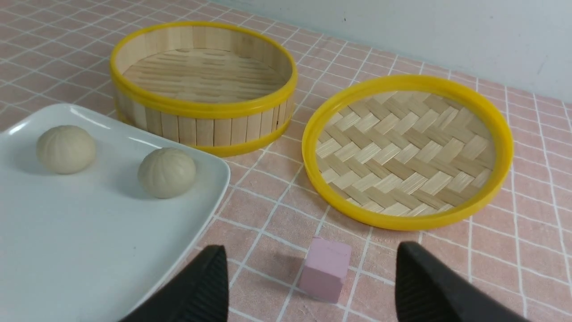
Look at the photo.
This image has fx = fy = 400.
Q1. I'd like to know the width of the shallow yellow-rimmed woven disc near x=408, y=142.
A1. 21.9cm

